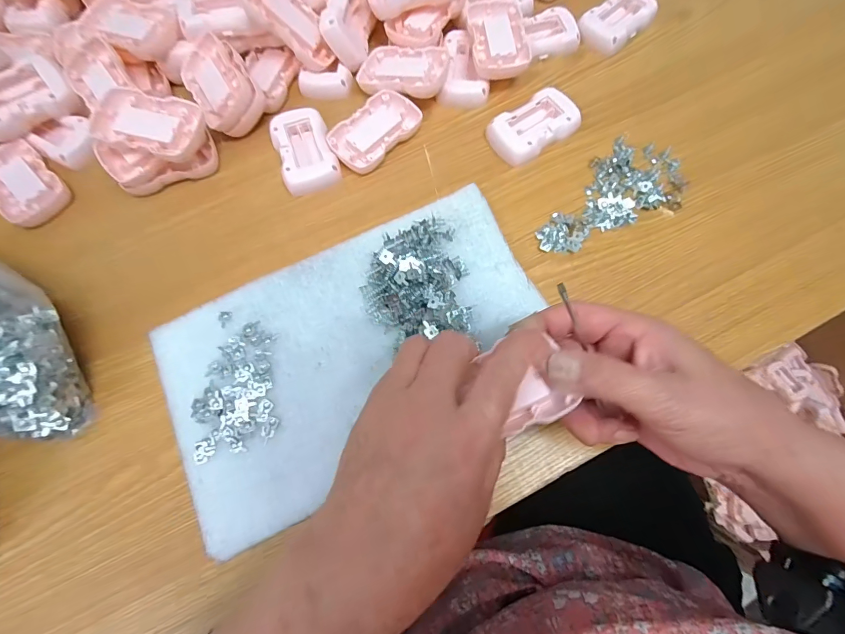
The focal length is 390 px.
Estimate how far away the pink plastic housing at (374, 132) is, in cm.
36.9
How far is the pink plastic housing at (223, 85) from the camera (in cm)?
36.6
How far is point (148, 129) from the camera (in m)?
0.328
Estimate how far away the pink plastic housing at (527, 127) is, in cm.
37.1
